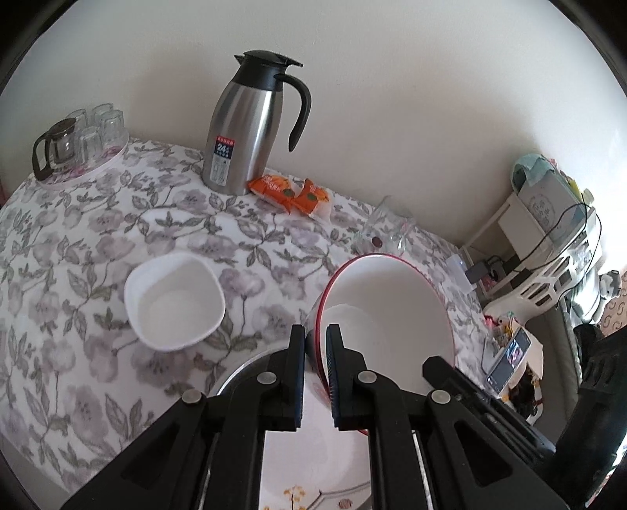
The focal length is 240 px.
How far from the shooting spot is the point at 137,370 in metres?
0.209

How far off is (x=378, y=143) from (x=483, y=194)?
15.33 inches

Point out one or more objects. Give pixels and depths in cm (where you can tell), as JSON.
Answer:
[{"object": "counter", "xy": [59, 235]}, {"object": "plate", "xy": [314, 443], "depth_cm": 23.7}, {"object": "square white bowl", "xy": [174, 300], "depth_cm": 27.6}]

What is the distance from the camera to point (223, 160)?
37.1 cm

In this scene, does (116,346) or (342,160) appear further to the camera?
(342,160)

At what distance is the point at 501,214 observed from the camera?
58.8cm

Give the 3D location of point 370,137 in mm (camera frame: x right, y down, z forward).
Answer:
(136, -309, 492)

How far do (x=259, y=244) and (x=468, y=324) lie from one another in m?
0.515

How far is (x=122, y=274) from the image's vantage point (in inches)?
10.27

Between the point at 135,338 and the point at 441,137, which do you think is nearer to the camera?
the point at 135,338

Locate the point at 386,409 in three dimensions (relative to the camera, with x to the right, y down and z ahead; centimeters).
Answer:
(2.2, 4.2, 6.2)

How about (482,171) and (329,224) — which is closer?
(329,224)

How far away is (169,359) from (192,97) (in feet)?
1.747

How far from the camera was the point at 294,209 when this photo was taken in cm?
47.0

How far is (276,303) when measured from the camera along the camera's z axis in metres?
0.340

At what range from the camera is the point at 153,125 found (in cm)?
42.4

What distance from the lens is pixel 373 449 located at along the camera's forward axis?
0.053 metres

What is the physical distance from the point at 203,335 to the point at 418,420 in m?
0.208
